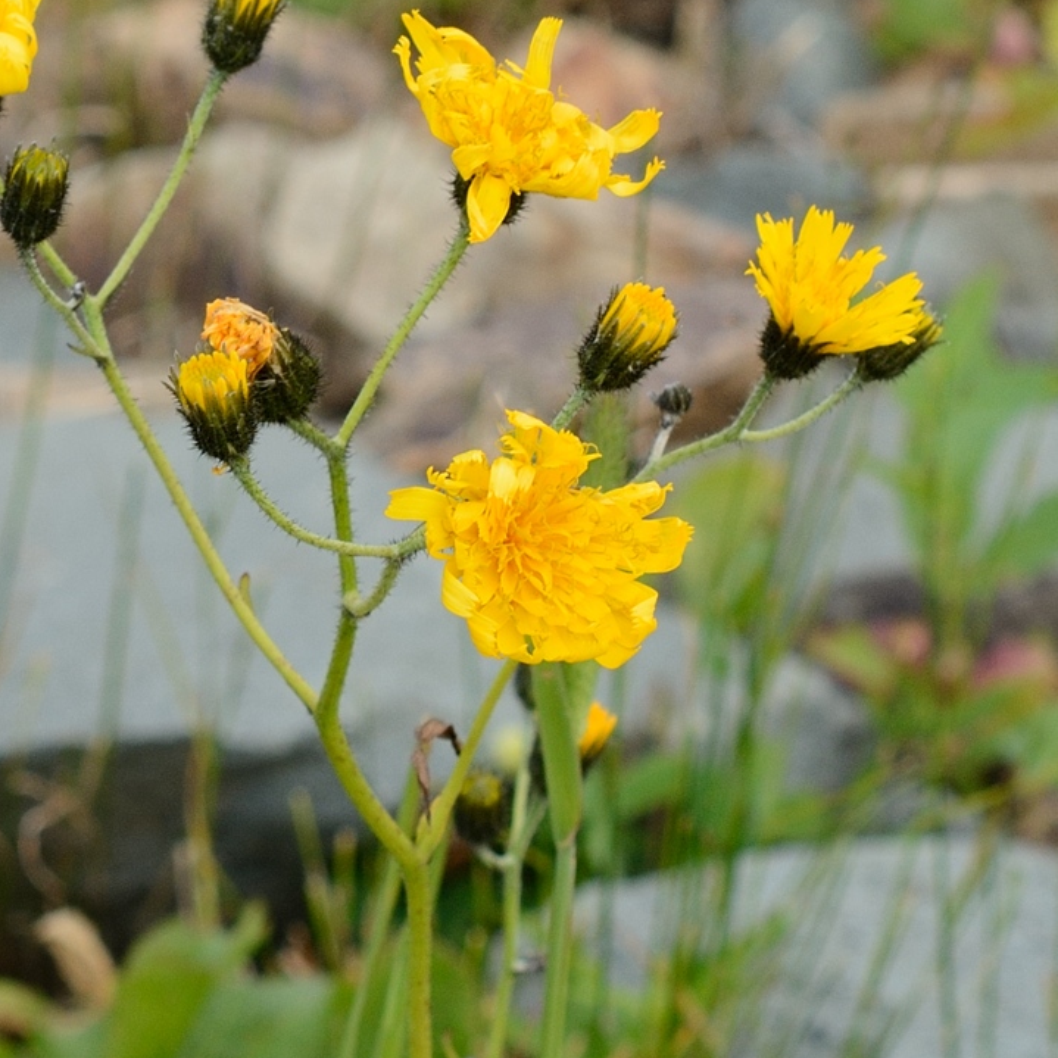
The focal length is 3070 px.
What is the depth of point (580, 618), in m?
0.28
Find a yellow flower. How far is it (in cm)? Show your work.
Pixel: (545, 548)
Edge pixels: (430, 478), (652, 614)
Apparent span = √((652 − 430)² + (614 − 478)²) = 260 px
Real span ≈ 2.4 cm
Distance from the camera = focal length × real span / apparent span = 3070 × 2.4 / 260 = 28.3 cm
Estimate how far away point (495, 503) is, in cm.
28.2
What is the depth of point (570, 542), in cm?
28.8
